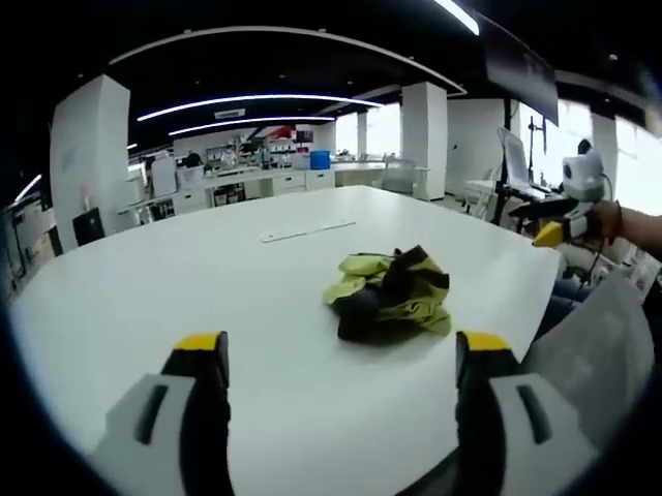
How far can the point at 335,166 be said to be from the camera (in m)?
3.19

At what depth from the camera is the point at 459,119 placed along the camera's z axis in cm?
416.3

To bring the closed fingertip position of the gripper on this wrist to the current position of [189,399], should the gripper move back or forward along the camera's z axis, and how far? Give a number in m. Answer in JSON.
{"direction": "back", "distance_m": 0.078}

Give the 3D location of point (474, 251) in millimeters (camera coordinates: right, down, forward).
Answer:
(344, 22, 482)

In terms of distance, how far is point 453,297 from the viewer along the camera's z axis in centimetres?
32.7

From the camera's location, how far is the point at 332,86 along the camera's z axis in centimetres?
424.5

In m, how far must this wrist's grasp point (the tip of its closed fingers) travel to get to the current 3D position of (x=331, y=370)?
0.13

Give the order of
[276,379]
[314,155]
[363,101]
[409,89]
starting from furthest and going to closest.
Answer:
[363,101]
[409,89]
[314,155]
[276,379]

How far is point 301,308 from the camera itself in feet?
1.06

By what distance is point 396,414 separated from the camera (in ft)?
0.52

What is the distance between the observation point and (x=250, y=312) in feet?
1.02

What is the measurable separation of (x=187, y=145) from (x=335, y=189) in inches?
268.09

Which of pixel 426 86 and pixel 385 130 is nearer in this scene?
pixel 426 86

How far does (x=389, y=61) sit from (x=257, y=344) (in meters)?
4.36

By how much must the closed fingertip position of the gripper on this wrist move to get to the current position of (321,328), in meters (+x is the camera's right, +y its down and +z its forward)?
(-0.023, 0.067, 0.160)

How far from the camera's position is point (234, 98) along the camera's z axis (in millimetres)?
3673

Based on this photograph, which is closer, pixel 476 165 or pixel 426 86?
pixel 426 86

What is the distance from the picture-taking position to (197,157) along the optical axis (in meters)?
4.86

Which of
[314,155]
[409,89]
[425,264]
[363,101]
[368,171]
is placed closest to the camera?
[425,264]

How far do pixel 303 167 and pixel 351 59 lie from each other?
2.28 m

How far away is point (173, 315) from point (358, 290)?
12.46 inches

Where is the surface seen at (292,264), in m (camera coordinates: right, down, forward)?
(-0.100, 0.045, 0.453)

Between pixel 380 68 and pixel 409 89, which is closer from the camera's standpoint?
pixel 380 68

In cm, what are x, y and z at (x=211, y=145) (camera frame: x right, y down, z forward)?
(-406.4, -310.5, 556.6)

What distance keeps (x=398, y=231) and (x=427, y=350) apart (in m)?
0.42

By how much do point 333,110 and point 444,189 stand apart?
4.36 meters

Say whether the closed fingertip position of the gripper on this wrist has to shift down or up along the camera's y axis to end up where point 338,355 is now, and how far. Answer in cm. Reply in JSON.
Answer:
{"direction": "down", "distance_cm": 8.6}
